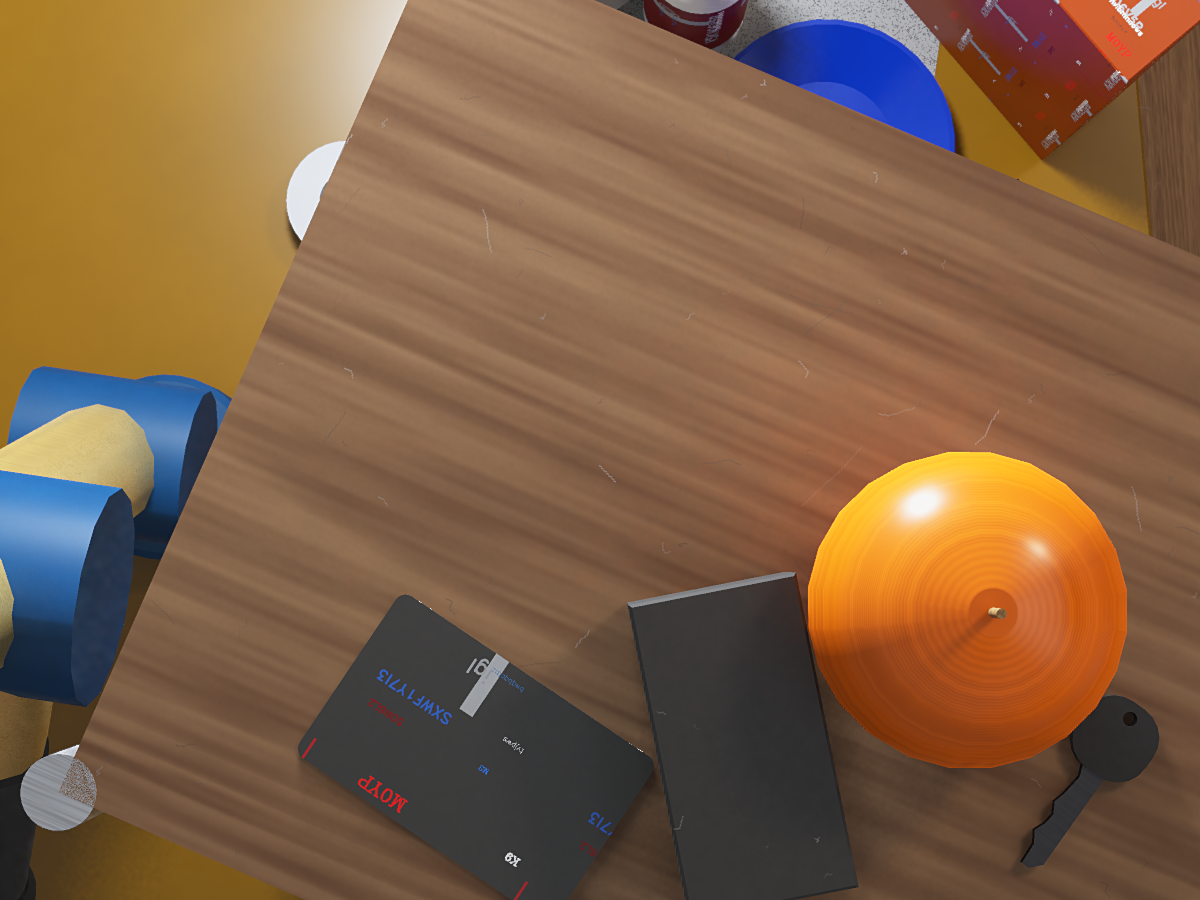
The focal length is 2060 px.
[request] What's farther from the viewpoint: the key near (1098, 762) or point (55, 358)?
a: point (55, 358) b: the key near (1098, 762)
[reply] a
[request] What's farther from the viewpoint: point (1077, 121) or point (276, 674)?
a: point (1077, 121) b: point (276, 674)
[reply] a
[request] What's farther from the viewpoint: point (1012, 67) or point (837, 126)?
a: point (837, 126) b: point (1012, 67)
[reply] b
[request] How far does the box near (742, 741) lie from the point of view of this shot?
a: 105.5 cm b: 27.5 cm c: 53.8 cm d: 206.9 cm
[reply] c
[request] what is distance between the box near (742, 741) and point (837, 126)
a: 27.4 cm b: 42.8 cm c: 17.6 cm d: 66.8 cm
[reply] c
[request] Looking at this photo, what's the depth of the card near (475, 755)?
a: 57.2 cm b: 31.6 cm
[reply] a
